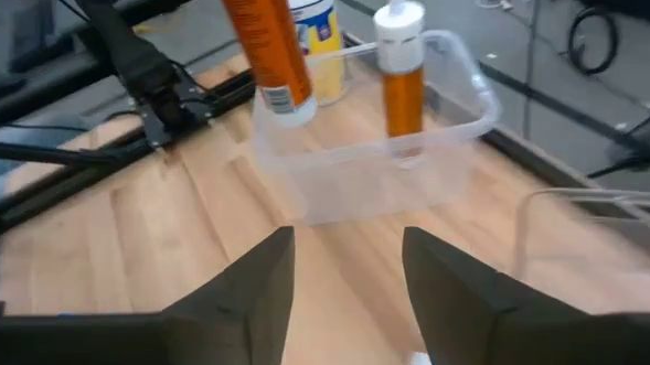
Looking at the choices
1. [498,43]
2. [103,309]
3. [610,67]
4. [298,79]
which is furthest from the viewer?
[498,43]

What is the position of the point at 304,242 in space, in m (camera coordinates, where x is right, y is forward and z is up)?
(-0.028, 0.472, -0.079)

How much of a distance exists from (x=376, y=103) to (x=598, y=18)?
201.8 cm

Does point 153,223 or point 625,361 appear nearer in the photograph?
point 625,361

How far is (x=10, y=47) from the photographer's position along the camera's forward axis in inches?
36.10

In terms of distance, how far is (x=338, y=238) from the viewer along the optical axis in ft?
1.521

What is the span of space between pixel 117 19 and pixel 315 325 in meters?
0.543

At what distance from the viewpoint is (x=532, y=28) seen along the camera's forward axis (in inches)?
78.21

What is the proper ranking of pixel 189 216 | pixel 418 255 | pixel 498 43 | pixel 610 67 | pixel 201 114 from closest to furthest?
1. pixel 418 255
2. pixel 189 216
3. pixel 201 114
4. pixel 610 67
5. pixel 498 43

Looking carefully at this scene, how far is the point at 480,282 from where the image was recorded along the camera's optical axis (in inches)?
2.74

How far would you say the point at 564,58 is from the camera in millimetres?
1795

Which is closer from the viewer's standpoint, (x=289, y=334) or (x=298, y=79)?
(x=298, y=79)

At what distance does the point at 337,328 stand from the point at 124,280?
12.28 inches

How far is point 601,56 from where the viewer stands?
5.699ft

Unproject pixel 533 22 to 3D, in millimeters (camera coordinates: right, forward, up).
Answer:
(1182, 2023, 907)

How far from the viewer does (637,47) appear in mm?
1730

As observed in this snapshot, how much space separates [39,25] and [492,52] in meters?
1.988

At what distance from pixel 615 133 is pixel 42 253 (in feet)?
6.201

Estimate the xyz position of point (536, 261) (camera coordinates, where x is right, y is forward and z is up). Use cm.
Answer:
(23.2, 39.4, -8.7)

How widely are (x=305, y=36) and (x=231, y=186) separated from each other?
0.842 feet

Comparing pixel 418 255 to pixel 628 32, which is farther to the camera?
pixel 628 32

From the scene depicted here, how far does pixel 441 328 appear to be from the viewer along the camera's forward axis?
0.271 ft

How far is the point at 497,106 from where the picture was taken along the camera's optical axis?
346 mm
